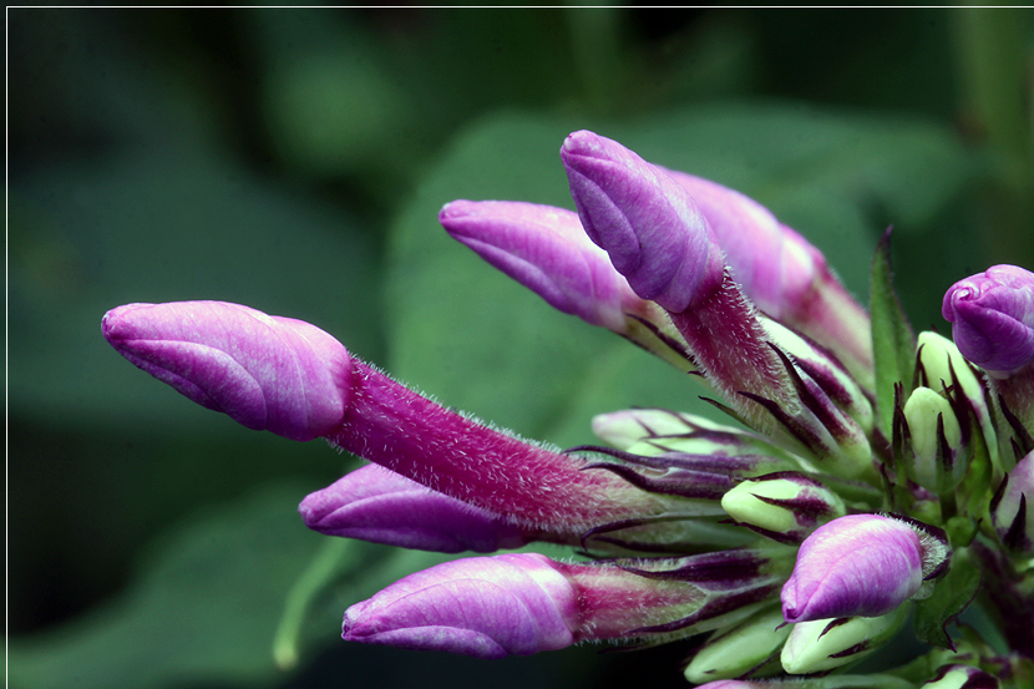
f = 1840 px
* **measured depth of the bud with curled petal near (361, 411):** 8.0 cm
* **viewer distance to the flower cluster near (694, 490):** 8.3 cm
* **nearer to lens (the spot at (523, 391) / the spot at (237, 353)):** the spot at (237, 353)
